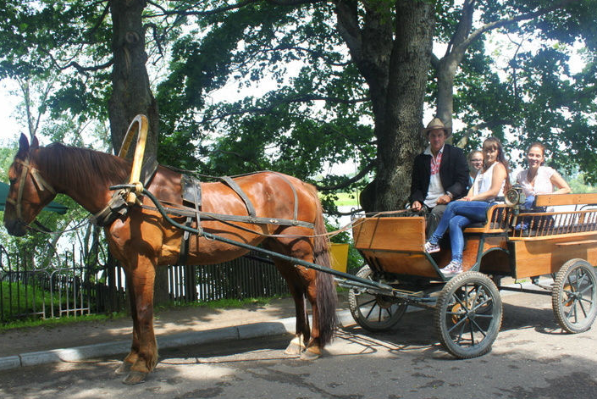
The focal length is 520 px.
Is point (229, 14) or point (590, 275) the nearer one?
point (590, 275)

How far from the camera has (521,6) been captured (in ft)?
40.3

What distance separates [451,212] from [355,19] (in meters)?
6.91

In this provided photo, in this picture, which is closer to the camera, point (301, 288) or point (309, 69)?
point (301, 288)

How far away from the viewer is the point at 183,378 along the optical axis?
483 cm

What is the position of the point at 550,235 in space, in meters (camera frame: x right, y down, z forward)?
(2.96, 0.43, 6.05)

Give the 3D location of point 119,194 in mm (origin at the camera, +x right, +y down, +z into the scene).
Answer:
(-1601, -46, 4637)

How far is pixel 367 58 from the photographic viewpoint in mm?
10641

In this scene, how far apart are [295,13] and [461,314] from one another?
10.6m

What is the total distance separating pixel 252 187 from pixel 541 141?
9.66m

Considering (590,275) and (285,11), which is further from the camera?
(285,11)

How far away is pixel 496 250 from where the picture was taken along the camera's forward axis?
6317 mm

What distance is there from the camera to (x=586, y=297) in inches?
322

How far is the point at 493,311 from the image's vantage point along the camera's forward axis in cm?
549

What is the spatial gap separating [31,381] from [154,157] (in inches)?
96.7

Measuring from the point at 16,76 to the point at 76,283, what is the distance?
203 inches

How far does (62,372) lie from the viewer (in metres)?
5.24

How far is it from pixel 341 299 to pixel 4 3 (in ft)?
27.3

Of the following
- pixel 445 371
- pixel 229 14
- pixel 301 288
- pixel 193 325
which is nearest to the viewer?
pixel 445 371

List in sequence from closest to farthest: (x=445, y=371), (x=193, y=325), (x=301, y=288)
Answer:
(x=445, y=371) < (x=301, y=288) < (x=193, y=325)

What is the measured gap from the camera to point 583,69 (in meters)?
13.2

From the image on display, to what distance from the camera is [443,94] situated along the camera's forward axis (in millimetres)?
10659

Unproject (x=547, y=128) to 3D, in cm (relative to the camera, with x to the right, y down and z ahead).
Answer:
(603, -172, 1246)
